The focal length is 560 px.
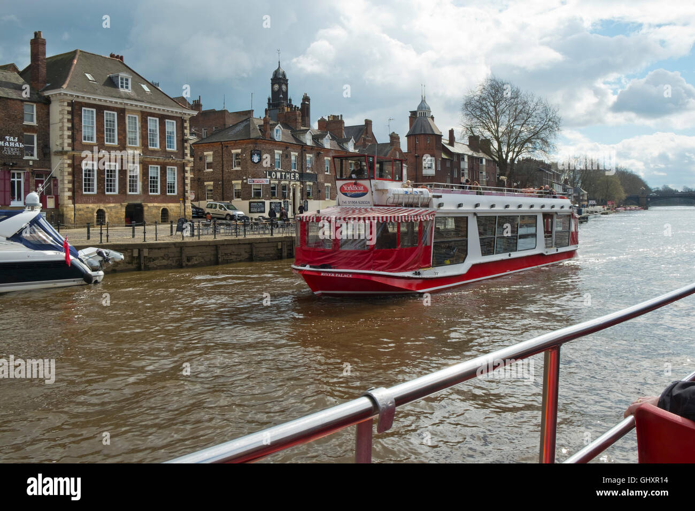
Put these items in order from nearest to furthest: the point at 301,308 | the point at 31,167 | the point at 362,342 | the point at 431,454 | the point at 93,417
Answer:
1. the point at 431,454
2. the point at 93,417
3. the point at 362,342
4. the point at 301,308
5. the point at 31,167

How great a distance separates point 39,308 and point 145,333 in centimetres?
510

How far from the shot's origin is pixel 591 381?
9.23m

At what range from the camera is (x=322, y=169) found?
57.8m

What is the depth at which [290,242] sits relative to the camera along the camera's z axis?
3084cm

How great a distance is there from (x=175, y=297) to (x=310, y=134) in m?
40.9

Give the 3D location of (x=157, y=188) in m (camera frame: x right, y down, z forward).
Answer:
(-13.75, -4.81, 40.22)

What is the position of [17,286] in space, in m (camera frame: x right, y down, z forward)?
(-10.71, 1.01, 18.03)

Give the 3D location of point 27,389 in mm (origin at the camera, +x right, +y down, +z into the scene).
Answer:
(-5368, 2256, 9328)

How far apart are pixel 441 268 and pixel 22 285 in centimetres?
1360

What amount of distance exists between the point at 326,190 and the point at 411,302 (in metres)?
43.4

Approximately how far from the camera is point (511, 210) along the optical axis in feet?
70.4

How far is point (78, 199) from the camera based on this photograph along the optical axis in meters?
35.1

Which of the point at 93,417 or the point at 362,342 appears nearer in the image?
the point at 93,417

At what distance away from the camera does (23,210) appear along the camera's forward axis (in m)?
19.2

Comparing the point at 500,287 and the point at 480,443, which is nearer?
the point at 480,443

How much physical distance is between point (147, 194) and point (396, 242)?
2821cm

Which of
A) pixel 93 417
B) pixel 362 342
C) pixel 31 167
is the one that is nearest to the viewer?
pixel 93 417

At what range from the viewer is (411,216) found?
1619cm

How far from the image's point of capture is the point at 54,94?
34594 mm

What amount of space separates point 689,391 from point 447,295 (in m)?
15.4

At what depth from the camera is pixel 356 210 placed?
16.8m

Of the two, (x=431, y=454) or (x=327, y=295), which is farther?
(x=327, y=295)
